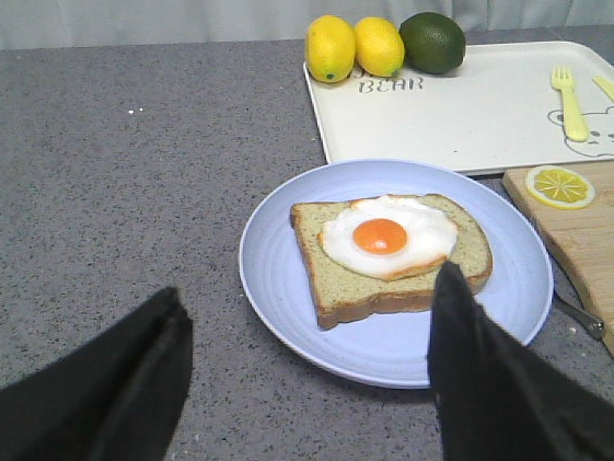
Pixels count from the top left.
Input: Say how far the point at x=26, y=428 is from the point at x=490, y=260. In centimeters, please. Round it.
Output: 37cm
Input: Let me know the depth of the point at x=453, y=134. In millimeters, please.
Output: 560mm
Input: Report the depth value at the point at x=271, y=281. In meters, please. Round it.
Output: 0.41m
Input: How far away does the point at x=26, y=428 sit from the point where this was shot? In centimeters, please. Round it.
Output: 7cm
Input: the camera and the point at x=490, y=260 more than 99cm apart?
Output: nope
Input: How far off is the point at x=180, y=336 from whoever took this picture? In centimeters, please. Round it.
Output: 10cm
